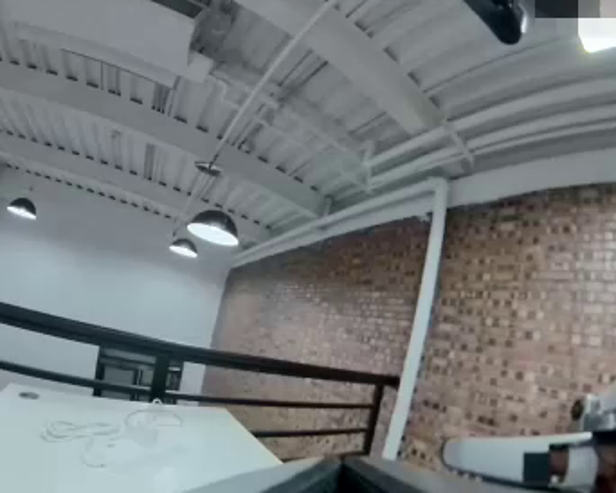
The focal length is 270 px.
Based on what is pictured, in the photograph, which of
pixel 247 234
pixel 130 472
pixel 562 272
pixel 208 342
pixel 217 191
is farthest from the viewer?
pixel 208 342

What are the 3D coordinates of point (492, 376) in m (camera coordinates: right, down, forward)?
(1.060, 0.688, 1.211)

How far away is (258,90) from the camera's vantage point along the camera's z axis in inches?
68.95

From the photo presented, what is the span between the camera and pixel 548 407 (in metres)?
0.89

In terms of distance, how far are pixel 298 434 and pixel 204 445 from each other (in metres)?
0.84

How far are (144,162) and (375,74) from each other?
337.4cm

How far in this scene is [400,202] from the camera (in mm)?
2456

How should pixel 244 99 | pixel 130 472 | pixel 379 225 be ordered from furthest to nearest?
pixel 379 225, pixel 244 99, pixel 130 472

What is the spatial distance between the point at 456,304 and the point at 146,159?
159.14 inches

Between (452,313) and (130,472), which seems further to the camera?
(452,313)

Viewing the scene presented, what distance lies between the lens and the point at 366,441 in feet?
4.81

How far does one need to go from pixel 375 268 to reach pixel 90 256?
210.16 inches

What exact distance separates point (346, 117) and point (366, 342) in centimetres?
188.4

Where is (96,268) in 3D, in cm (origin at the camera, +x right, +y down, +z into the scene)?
(-413.1, 21.2, 466.5)

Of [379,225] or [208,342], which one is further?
[208,342]

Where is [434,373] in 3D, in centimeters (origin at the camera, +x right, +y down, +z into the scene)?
(83.5, 79.4, 150.7)

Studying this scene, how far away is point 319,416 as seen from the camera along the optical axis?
216.5 cm

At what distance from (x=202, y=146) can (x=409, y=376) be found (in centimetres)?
283.5

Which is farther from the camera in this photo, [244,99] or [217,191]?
[217,191]

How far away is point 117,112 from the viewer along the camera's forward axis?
7.751ft

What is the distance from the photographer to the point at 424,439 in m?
1.33

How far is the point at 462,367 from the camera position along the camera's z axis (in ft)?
4.54

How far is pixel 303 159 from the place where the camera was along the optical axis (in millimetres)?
2968
